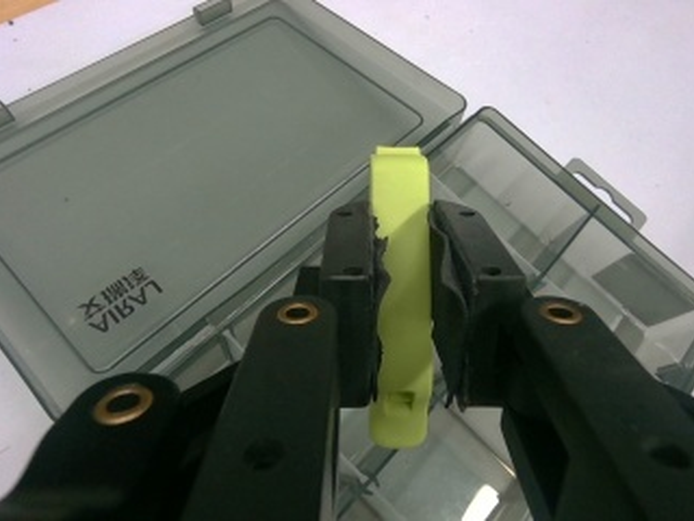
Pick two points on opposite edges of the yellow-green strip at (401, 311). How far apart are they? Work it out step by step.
Real size ≈ 6.1 cm
Endpoints: (400, 448), (403, 148)
Size in the image = √((403 - 400)² + (448 - 148)²) = 300 px
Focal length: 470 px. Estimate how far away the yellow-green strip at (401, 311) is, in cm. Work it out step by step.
Depth = focal length × real size / size in the image = 470 × 6.1 / 300 = 9.6 cm
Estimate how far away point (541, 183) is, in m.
0.21
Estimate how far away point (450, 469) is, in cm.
18.3
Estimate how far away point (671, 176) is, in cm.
27.0
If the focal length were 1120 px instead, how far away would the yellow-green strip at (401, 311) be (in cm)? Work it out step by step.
Depth = focal length × real size / size in the image = 1120 × 6.1 / 300 = 22.8 cm
